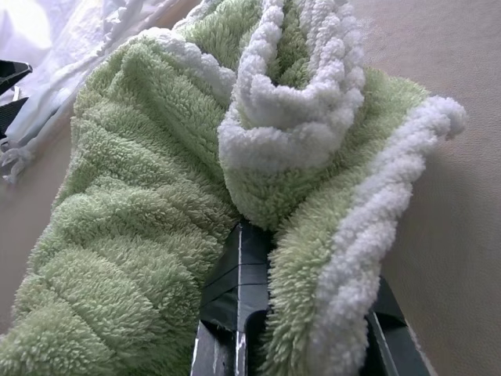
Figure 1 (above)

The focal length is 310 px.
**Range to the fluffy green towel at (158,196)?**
85 mm

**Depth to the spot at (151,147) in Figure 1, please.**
94 mm

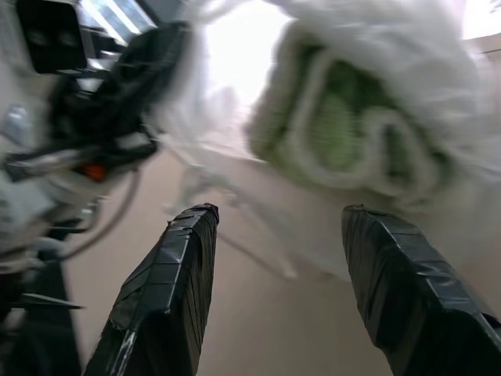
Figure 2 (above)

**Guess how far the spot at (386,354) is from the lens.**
68 mm

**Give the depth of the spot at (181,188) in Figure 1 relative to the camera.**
88 mm

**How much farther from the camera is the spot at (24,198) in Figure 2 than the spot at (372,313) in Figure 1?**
145 mm

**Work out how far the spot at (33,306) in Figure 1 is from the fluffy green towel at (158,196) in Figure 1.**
38 mm

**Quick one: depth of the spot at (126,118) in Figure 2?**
157 mm

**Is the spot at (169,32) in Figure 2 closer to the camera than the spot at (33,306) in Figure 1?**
no

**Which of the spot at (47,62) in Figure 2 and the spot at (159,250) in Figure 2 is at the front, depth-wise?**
the spot at (159,250) in Figure 2

